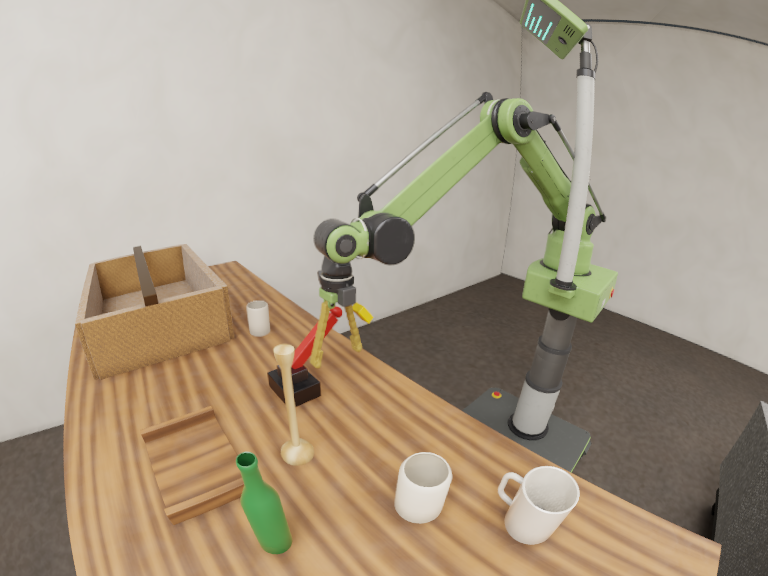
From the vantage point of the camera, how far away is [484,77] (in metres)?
2.830

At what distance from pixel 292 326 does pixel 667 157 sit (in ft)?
12.071

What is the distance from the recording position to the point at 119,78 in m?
1.052

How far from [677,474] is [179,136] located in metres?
3.174

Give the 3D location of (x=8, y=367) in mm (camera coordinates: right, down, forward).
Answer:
(-1967, 416, 963)

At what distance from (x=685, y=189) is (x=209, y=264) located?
4.082 meters

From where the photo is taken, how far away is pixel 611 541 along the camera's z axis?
0.394 m

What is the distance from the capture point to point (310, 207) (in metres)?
2.069

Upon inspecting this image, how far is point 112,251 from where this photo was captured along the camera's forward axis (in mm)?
1317

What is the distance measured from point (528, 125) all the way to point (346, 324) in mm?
2107

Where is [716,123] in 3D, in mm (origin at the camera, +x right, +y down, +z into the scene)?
(3205, -1585, 1880)

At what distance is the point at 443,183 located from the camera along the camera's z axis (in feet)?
2.440

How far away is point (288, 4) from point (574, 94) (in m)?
3.091

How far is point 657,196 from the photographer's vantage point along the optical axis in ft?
8.504

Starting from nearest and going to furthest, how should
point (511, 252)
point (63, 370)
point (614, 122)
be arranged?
point (63, 370) < point (614, 122) < point (511, 252)

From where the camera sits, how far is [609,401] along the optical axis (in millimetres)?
1826

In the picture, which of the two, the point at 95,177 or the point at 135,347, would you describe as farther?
the point at 95,177

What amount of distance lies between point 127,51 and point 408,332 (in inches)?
103.23

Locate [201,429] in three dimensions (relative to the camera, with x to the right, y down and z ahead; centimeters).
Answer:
(-39.8, 30.9, 62.7)

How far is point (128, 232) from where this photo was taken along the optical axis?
53.28 inches

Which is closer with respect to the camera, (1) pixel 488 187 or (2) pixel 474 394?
(2) pixel 474 394

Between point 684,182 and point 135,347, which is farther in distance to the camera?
point 684,182

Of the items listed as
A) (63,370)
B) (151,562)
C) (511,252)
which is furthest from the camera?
(511,252)
